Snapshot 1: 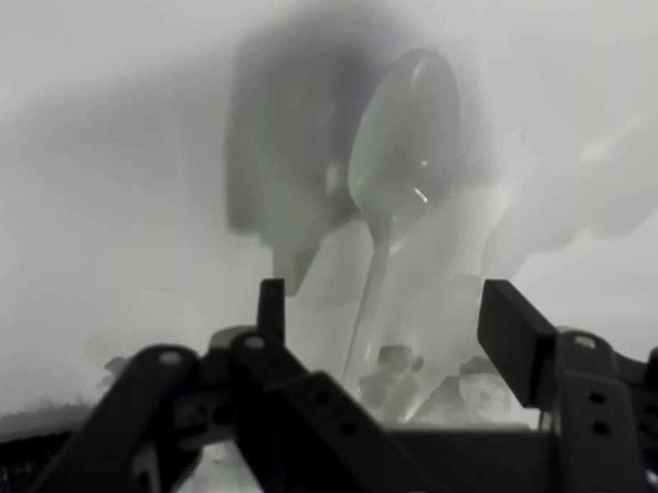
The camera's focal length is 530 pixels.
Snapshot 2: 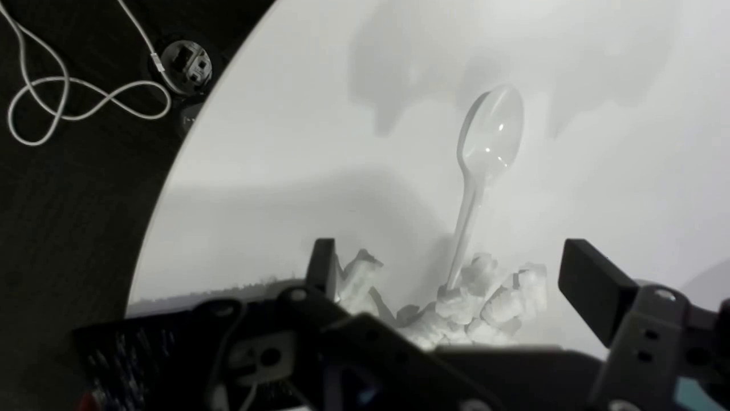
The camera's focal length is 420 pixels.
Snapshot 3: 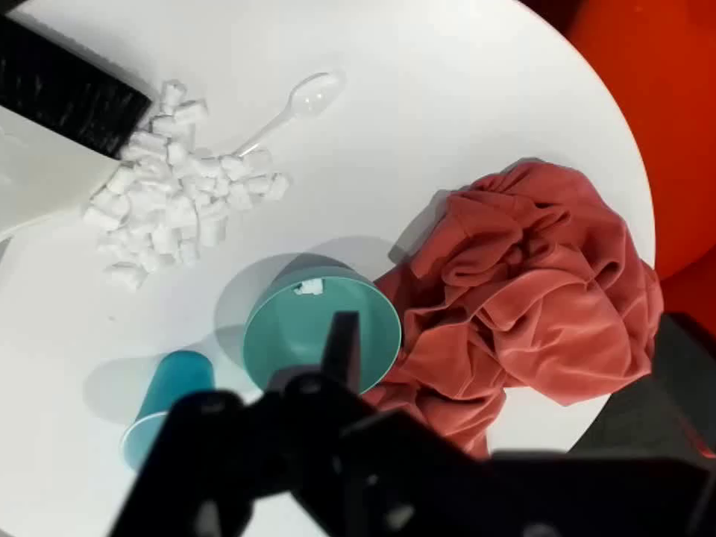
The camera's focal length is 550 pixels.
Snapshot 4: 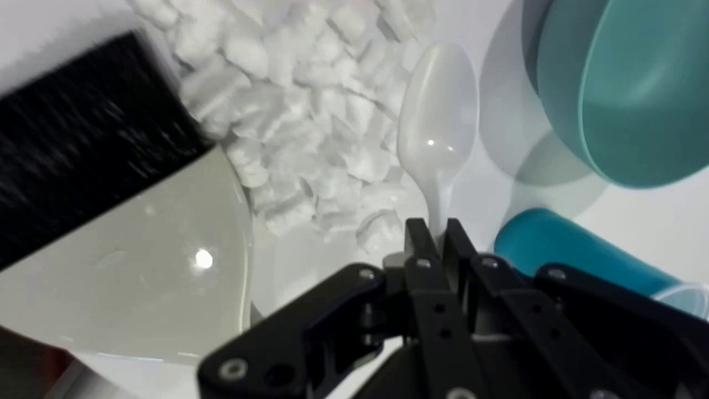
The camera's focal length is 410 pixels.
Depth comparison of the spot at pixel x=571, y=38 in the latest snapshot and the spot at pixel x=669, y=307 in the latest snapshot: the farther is the spot at pixel x=571, y=38 in the latest snapshot.
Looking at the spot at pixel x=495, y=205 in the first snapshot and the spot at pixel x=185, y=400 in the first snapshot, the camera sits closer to the spot at pixel x=185, y=400 in the first snapshot.
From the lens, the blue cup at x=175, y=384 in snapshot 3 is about twenty-three inches away.
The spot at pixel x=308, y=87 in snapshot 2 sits nine inches from the camera.
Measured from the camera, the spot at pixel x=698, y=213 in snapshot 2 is ten inches away.
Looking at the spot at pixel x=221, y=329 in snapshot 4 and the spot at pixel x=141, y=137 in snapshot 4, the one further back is the spot at pixel x=221, y=329 in snapshot 4.
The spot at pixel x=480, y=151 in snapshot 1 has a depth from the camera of seven inches.
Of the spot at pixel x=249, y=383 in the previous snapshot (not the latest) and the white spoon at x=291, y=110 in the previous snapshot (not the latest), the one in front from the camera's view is the white spoon at x=291, y=110 in the previous snapshot (not the latest).
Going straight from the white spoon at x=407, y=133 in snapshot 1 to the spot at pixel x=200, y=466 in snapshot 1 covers five inches.
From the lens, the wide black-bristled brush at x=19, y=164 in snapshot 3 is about nineteen inches away.
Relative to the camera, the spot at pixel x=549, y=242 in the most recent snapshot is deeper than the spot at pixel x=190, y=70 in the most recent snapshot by four inches.
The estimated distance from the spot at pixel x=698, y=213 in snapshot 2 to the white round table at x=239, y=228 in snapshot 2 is eleven inches.
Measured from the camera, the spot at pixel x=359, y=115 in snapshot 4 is nine inches away.
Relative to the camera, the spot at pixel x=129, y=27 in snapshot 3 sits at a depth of nineteen inches.
